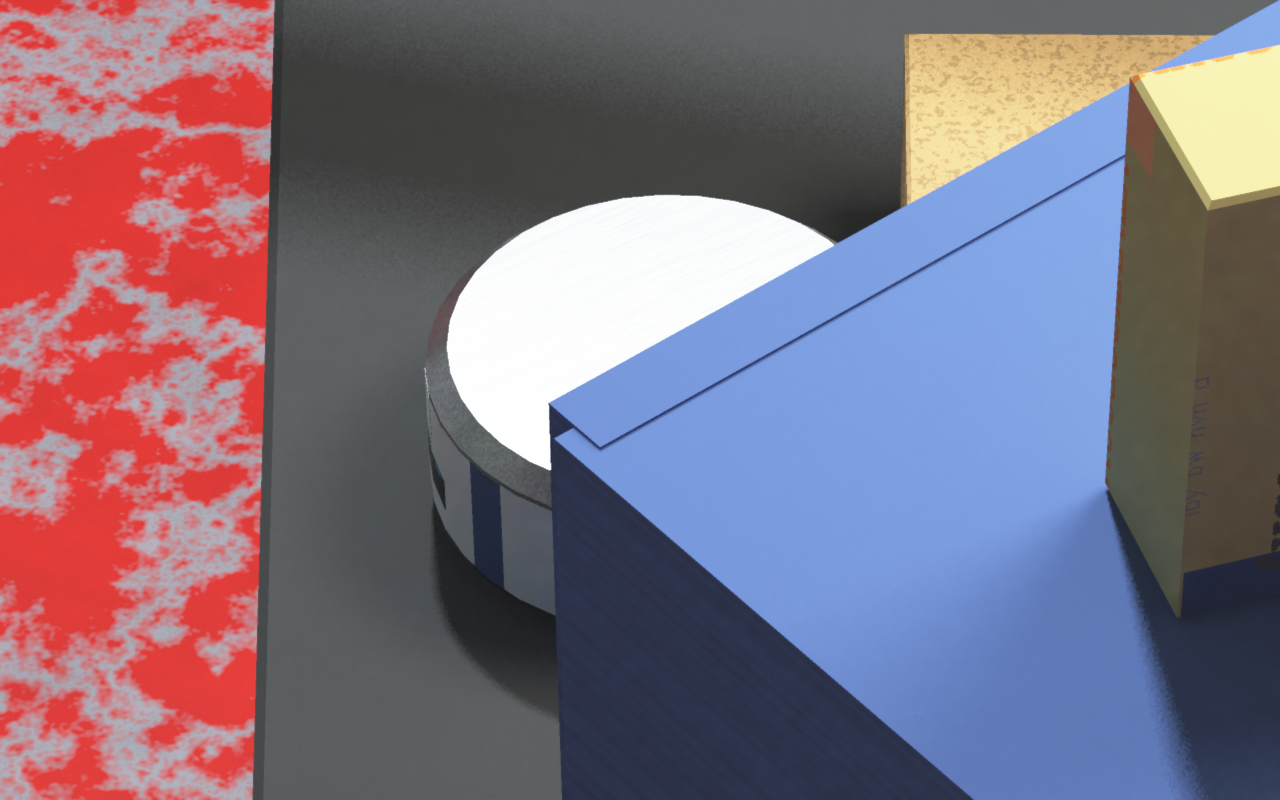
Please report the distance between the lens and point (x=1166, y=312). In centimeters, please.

69.7

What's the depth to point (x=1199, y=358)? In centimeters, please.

68.9

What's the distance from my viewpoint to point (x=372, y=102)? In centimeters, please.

105.4

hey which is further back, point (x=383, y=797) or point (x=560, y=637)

point (x=383, y=797)

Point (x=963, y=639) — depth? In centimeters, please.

71.9

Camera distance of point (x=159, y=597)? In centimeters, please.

221.7

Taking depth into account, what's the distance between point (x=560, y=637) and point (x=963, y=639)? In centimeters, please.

8.4

